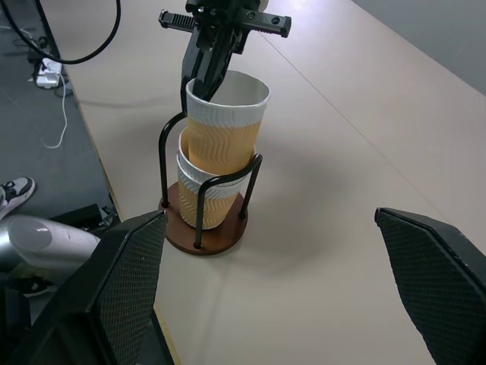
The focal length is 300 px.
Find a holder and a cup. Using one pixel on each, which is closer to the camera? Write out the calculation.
Holder: pixel (218, 239), depth ≈ 33.1 cm
Cup: pixel (223, 125), depth ≈ 22.2 cm
Comparison: 22.2 < 33.1
Answer: cup
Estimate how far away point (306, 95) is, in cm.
55.5
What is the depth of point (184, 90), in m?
0.25
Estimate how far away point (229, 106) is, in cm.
21.0
